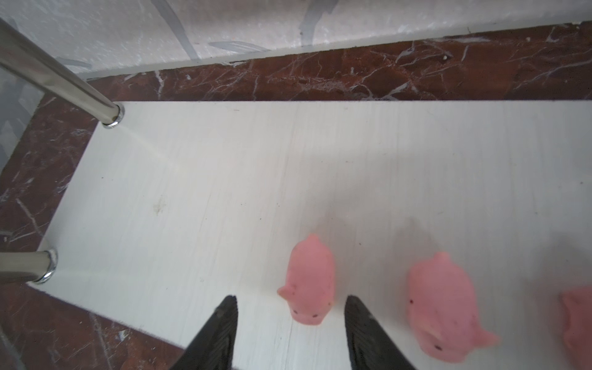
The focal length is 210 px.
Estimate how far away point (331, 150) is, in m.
0.170
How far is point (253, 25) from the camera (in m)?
0.310
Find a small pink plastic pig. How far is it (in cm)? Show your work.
Pixel: (307, 281)
Endpoints: (286, 271), (335, 288)
Size in pixels = sqrt((335 - 286)^2 + (288 - 271)^2) = 52 px
Real size ≈ 3.0 cm
Depth = focal length * real size / size in pixels = 210 * 3.0 / 52 = 12.1 cm
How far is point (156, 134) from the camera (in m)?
0.223
